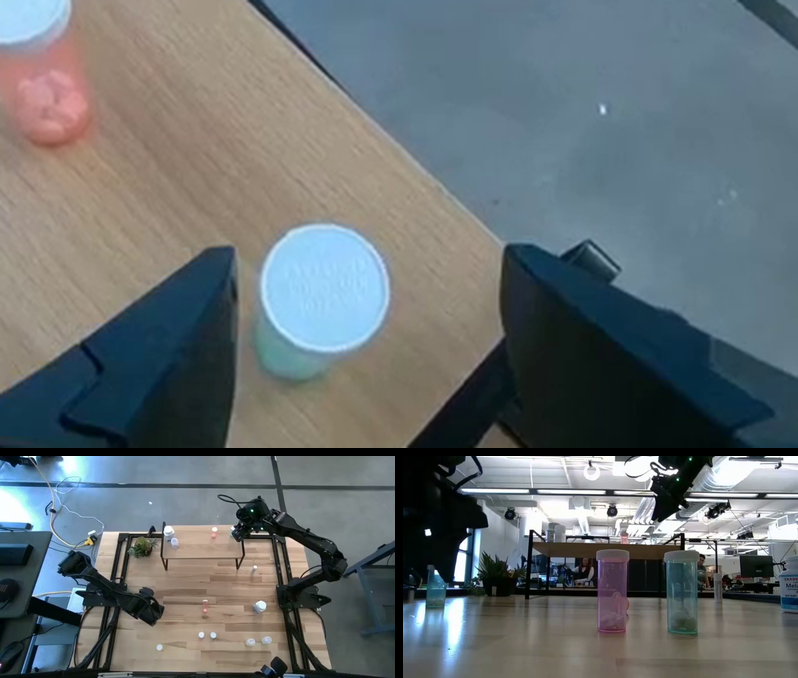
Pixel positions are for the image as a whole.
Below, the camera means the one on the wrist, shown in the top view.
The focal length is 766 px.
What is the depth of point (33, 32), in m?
0.169
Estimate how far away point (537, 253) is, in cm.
10.1
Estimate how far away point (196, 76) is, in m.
0.238
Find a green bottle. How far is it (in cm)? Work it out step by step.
Location: (319, 300)
Endpoints: (258, 302), (389, 302)
Size in pixels = 389 − 258 = 131 px
True size ≈ 2.6 cm
Depth = focal length × true size ÷ size in pixels = 766 × 2.6 ÷ 131 = 15.2 cm
